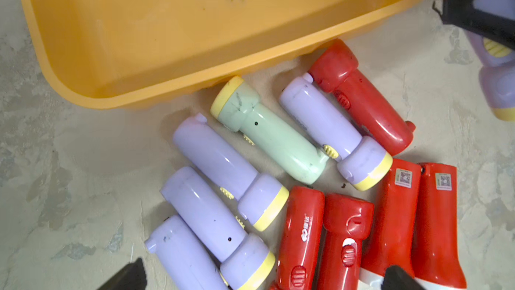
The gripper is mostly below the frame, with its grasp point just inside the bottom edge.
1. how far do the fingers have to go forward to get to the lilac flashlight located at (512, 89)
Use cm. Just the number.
7.8
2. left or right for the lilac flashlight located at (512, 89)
right
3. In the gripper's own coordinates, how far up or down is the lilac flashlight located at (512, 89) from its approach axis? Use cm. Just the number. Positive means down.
-4.8
